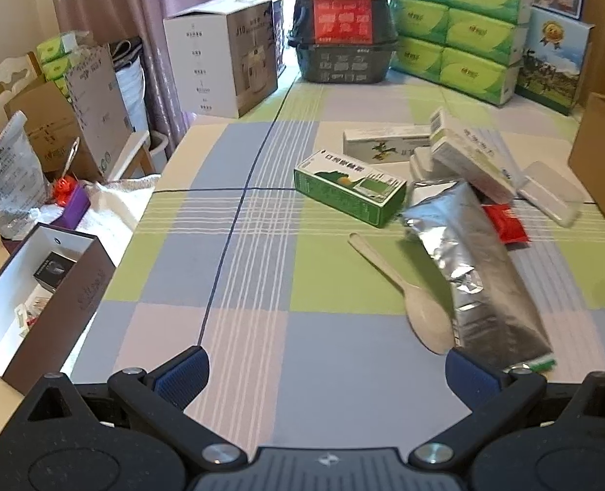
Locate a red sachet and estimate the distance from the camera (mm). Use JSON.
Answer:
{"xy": [505, 225], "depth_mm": 337}

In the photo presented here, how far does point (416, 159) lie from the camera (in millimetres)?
422

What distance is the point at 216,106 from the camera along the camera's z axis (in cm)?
56.4

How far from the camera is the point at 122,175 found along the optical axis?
1.132 metres

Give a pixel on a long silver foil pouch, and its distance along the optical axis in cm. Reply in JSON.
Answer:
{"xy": [476, 273], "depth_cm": 25.5}

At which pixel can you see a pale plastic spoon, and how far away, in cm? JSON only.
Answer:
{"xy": [408, 293], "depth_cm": 30.9}

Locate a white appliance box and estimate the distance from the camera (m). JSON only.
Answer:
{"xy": [223, 58], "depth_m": 0.493}

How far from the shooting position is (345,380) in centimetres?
25.8

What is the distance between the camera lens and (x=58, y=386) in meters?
0.075

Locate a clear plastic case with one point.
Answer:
[550,194]

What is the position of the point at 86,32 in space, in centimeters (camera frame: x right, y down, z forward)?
(-83.8, -82.0, 103.8)

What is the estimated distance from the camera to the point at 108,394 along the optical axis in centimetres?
8.3

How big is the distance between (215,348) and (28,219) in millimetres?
840

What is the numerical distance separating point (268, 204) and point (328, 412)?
0.245 m

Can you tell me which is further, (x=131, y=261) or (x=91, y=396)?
(x=131, y=261)

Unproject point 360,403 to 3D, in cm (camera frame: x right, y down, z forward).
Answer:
(4.1, 11.4, 24.4)

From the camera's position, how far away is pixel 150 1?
1198 mm

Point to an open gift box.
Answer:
(37, 302)

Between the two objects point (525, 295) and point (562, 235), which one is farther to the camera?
point (562, 235)

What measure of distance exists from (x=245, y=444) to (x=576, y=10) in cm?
86.0

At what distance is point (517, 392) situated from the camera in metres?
0.074

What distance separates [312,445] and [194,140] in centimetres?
46.1

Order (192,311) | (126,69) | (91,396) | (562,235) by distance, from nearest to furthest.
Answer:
(91,396) < (192,311) < (562,235) < (126,69)
